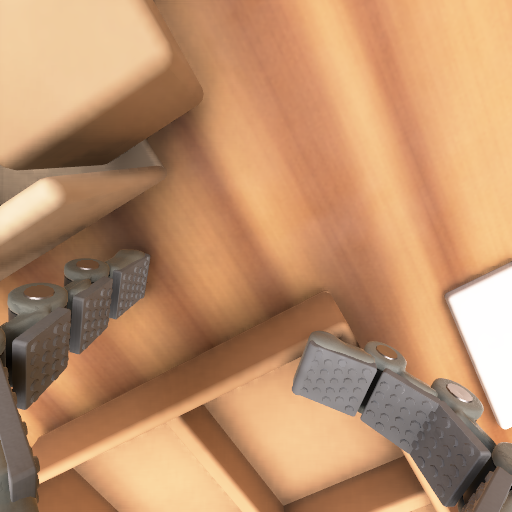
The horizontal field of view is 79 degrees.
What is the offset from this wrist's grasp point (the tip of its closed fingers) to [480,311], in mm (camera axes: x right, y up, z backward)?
(112, -6, -1)

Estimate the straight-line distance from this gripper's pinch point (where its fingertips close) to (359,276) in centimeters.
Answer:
5.5

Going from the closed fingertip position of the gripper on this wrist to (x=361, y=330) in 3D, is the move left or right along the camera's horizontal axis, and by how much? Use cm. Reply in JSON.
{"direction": "right", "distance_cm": 5.8}

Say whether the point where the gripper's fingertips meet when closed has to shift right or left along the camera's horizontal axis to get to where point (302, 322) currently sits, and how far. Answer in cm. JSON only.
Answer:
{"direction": "right", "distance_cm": 2.4}

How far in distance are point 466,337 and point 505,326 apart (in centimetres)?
1.9

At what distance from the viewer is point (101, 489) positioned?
0.595 feet

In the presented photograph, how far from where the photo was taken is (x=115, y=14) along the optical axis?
2.48 inches

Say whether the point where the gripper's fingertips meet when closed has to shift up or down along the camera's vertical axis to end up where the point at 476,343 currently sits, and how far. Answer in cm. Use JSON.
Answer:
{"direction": "down", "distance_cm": 2.3}

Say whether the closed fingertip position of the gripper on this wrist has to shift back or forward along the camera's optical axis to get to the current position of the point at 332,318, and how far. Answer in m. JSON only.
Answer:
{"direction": "back", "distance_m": 0.024}

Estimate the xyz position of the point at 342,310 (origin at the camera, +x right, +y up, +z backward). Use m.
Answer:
(0.043, -0.027, -0.154)

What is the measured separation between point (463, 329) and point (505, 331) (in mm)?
21

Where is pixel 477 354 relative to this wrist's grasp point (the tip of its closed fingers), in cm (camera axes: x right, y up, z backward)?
(11.6, -2.9, -0.8)

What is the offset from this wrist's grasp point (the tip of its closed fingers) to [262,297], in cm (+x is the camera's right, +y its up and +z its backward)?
(0.7, 0.1, -0.3)

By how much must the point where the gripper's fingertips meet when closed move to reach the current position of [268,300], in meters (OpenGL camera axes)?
(0.010, -0.001, -0.004)

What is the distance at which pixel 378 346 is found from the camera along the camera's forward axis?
11.4 cm

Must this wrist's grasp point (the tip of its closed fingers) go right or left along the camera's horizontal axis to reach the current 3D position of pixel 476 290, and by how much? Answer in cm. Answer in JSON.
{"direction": "right", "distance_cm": 10.8}

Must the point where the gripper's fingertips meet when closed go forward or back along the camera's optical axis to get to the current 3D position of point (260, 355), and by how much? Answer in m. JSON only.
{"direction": "back", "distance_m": 0.020}

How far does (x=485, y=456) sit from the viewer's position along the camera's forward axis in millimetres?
81

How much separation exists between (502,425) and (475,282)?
92mm

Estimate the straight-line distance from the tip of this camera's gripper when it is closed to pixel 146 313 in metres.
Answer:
0.051
